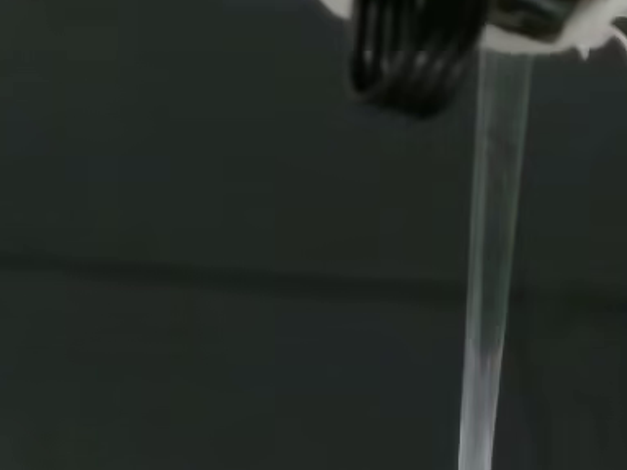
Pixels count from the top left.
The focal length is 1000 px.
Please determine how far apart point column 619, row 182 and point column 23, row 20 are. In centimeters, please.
41.6
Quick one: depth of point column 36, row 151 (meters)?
0.588
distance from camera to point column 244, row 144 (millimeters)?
603
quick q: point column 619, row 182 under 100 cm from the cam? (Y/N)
Y
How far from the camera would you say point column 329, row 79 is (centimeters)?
67.0
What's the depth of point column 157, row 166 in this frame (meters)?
0.582
